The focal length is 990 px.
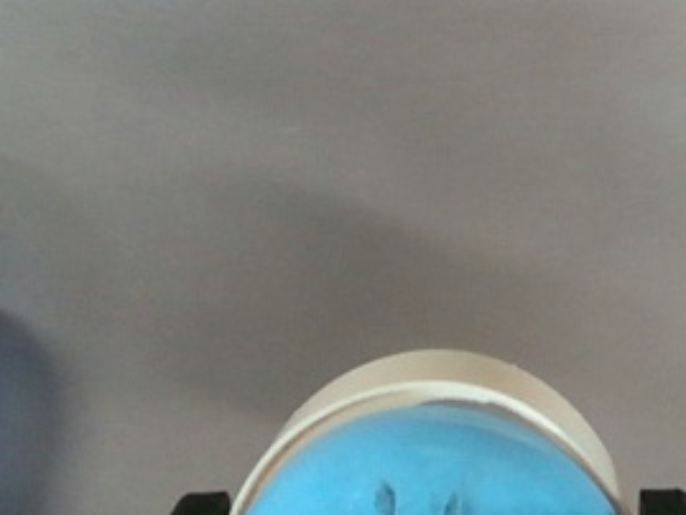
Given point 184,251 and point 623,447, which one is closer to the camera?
point 623,447

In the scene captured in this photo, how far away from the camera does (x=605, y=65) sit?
0.828 ft

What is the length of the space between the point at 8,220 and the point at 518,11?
16.2 cm

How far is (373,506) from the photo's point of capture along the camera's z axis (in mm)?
122

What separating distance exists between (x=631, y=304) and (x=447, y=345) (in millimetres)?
52

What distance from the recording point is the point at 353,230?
28.0 cm

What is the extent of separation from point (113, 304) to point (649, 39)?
0.17 metres

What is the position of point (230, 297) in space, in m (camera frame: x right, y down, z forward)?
(-0.031, 0.011, 0.293)

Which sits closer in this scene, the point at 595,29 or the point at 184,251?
the point at 595,29

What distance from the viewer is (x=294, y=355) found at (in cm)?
29.2

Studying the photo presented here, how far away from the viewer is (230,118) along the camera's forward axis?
0.28 metres

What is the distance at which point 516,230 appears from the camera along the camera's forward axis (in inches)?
10.52

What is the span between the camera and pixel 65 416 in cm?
31.5

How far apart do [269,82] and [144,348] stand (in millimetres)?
87

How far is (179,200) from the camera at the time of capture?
292 mm

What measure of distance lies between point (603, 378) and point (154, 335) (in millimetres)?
130

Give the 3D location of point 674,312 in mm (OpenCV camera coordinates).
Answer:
(90, 15, 260)

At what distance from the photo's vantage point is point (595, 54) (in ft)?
0.83

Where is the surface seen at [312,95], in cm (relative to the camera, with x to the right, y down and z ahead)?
(-0.8, -4.5, 27.6)

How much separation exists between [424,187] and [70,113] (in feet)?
0.35
